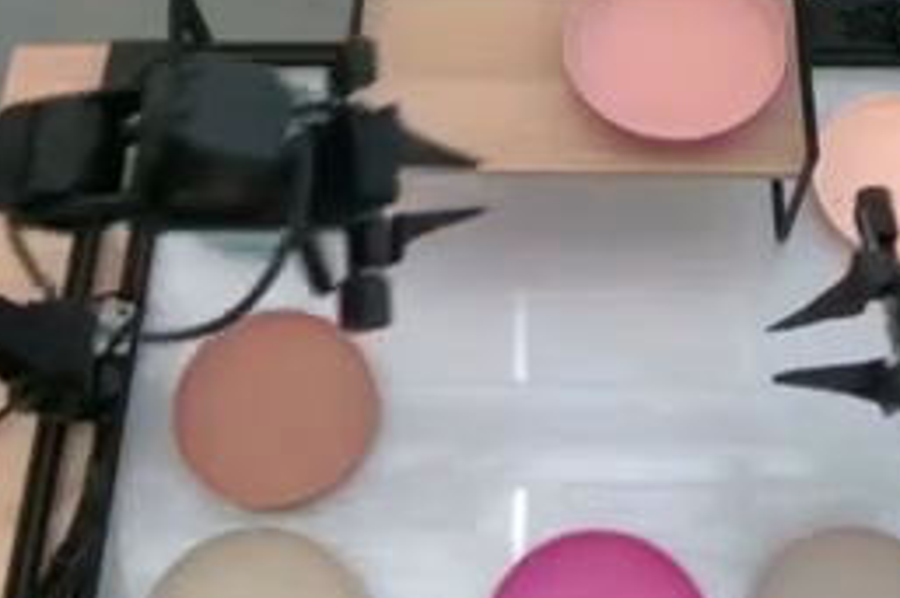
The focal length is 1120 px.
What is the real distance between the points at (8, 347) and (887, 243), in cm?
66.5
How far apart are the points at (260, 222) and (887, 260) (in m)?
0.39
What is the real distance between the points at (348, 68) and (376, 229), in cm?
10.1
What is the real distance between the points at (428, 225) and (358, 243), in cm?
4.6
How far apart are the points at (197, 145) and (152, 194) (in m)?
0.10
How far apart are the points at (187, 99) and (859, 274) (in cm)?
41.1
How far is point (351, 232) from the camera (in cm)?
69.7
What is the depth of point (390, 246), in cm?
69.1
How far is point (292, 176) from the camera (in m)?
0.66
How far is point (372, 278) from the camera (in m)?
0.67
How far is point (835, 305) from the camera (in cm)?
71.0
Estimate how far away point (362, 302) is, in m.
0.67
